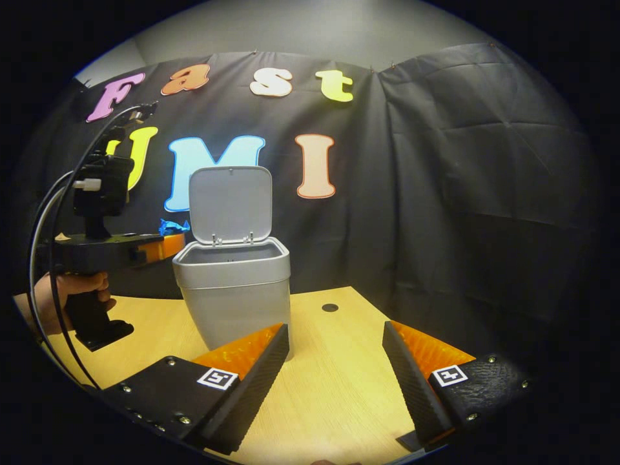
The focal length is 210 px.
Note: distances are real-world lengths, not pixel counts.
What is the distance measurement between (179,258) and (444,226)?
33.76 inches

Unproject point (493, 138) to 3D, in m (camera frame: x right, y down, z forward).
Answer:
(0.643, -0.405, 0.440)

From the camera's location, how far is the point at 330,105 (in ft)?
2.465

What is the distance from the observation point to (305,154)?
2.453ft

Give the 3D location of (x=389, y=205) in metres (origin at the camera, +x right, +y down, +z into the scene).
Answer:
(0.359, -0.141, 0.877)

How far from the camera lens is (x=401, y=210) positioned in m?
0.852

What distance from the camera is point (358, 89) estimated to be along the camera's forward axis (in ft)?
2.550

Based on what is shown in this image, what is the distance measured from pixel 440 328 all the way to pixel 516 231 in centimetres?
59.2

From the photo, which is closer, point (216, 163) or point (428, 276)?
point (216, 163)

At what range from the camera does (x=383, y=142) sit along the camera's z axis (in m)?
0.823

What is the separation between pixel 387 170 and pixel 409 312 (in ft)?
2.559

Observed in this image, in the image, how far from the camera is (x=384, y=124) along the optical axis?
81.5 cm

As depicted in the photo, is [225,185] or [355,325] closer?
[225,185]

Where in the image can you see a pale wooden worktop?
(341, 381)

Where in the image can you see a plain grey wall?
(315,29)

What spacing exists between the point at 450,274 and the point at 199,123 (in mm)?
1199

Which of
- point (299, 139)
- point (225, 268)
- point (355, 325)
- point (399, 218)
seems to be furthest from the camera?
point (399, 218)

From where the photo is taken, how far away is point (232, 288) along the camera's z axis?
0.300m

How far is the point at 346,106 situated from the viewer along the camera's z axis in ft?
2.547
